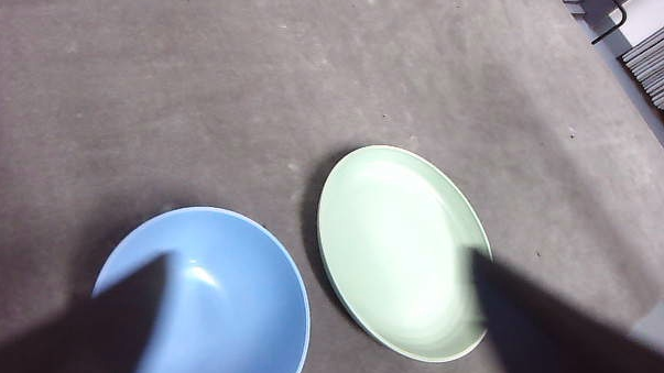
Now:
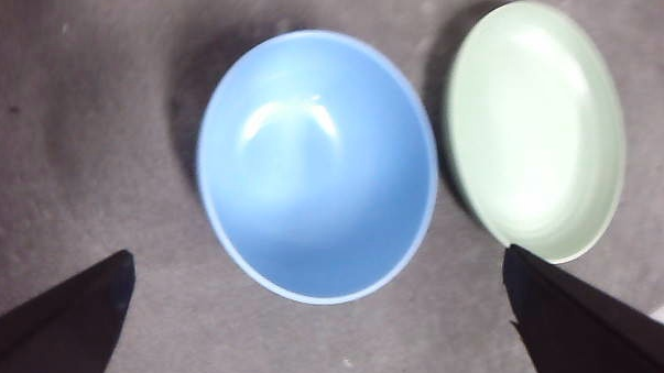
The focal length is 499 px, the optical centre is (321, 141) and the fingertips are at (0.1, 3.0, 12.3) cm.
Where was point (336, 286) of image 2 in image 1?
out of view
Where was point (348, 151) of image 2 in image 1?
[232, 304]
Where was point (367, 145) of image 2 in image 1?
[250, 293]
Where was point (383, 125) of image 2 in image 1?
[260, 272]
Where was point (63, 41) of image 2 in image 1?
out of view
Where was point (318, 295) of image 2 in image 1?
out of view
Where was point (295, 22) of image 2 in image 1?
[177, 203]
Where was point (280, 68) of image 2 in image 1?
[161, 244]
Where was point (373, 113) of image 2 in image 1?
[250, 264]
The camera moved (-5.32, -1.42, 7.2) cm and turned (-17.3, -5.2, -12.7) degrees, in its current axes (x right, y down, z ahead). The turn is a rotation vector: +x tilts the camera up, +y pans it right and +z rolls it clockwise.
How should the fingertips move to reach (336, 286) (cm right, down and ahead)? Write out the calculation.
In image 1: out of view, so can't triangulate
Depth ≈ 25.5 cm
Right of the camera = (x - centre x) · depth / focal length = (336 - 321) · 25.5 / 499 = 0.8 cm
Down from the camera = (y - centre y) · depth / focal length = (286 - 141) · 25.5 / 499 = 7.4 cm
Offset = (right, down, depth) - fingertips = (0.8, 7.4, 25.5) - (0.1, 3.0, 12.3) = (0.7, 4.4, 13.2) cm
Between the fingers? no
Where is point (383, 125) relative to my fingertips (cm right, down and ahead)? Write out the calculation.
In image 1: (260, 272)
Lens distortion: small
Without the rotation = (260, 272) rotated by (17.3, 5.2, 12.7) degrees = (297, 108)
Disparity in x = 297 - 383 = -86 px
Pixels from centre = 297 - 321 = -24 px
Depth = (focal length · move right - pixels from centre · move ahead) / disparity = (499 · (-5.32) - (-24) · 7.2) / (-86) = (-2654.68 - (-172.8)) / (-86) = -2481.88 / (-86) = 28.9 cm
Right of the camera = (x - centre x) · depth / focal length = (383 - 321) · 28.9 / 499 = 3.6 cm
Down from the camera = (y - centre y) · depth / focal length = (125 - 141) · 28.9 / 499 = -0.9 cm
Offset = (right, down, depth) - fingertips = (3.6, -0.9, 28.9) - (0.1, 3.0, 12.3) = (3.5, -3.9, 16.6) cm
Between the fingers? no
